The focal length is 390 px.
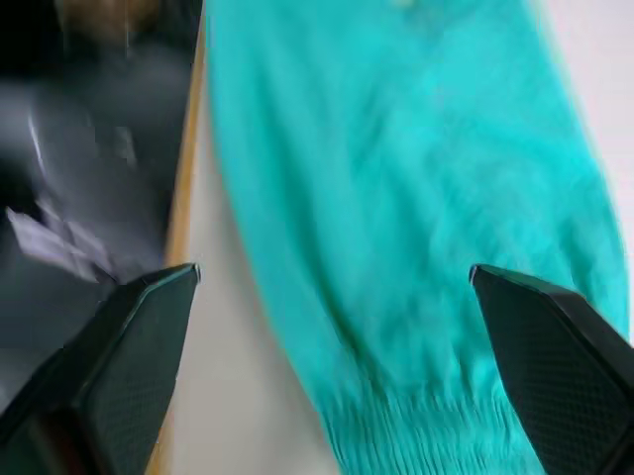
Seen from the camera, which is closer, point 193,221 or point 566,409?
point 566,409

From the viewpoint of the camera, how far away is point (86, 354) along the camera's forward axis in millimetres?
60

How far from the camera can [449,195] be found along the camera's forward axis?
18.6cm

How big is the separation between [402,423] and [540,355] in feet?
0.230

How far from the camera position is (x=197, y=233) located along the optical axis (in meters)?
0.169

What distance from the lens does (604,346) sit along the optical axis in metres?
0.061

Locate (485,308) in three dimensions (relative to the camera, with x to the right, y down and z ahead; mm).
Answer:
(44, 19, 99)

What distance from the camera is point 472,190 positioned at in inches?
7.54

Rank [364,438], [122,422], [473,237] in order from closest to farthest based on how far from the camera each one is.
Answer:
[122,422], [364,438], [473,237]

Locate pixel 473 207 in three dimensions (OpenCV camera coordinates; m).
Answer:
(0.076, -0.013, 0.186)

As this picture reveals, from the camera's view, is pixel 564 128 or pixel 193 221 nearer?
pixel 193 221

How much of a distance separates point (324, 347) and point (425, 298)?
0.046 m

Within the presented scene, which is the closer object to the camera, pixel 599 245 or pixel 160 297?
pixel 160 297

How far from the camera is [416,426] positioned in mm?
128

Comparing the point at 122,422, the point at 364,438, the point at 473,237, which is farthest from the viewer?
the point at 473,237

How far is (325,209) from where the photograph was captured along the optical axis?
167mm

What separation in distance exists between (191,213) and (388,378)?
10.8cm

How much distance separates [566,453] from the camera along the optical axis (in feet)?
0.215

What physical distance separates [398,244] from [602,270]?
0.105m

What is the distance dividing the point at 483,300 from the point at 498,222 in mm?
98

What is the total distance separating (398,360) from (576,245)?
0.120 meters

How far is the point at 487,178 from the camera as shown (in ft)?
0.655

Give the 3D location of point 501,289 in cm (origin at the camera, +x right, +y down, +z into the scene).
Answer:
(4.4, 1.3, 9.0)
